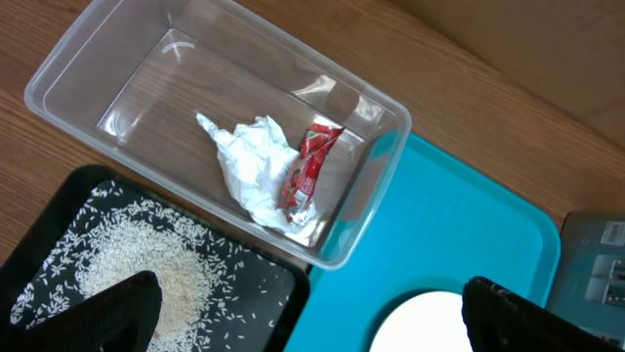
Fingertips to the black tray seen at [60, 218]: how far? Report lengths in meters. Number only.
0.351
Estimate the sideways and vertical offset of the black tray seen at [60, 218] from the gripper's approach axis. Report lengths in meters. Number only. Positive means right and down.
[-0.264, 0.110]
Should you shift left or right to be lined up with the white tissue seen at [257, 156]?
left
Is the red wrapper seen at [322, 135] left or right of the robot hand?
right
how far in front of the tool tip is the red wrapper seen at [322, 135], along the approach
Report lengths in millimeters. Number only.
304
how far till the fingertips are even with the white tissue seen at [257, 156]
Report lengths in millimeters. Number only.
250
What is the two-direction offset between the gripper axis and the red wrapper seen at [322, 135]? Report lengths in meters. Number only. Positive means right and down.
[0.010, 0.054]
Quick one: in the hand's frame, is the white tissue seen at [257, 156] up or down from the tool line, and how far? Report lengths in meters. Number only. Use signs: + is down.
0.060
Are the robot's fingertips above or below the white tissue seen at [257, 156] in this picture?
below
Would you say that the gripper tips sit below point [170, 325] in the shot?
no
